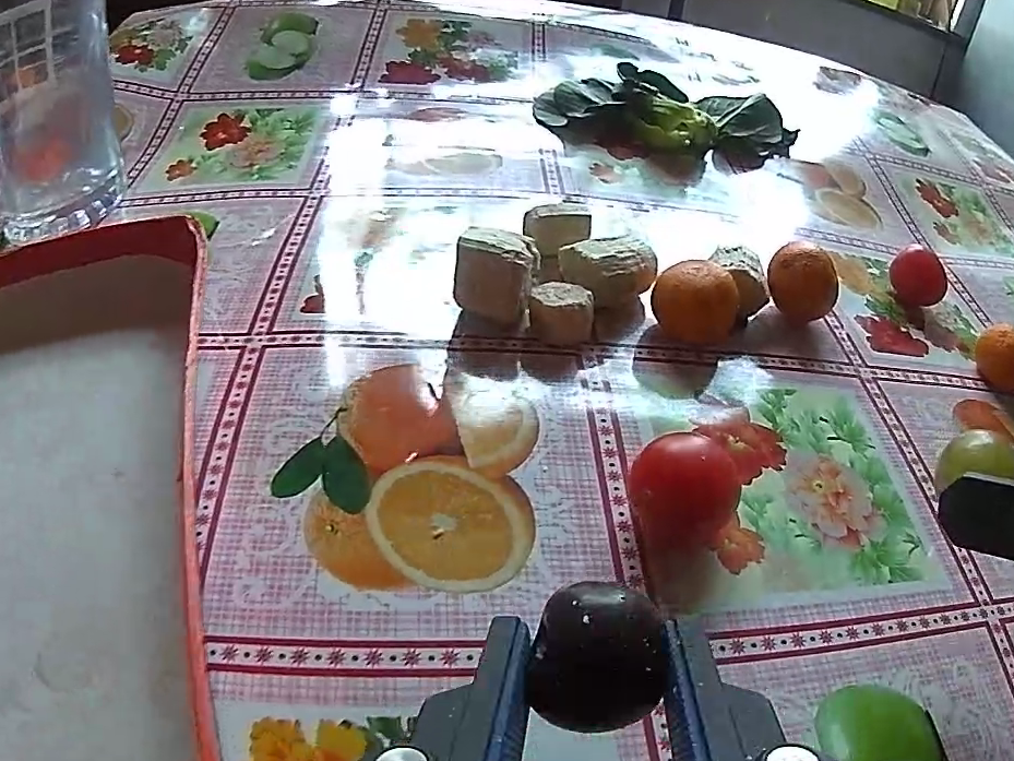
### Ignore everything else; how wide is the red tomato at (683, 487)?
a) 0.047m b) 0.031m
b)

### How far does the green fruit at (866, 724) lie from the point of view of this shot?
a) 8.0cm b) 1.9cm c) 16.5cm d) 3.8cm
c)

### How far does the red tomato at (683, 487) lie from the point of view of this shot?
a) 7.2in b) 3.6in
a)

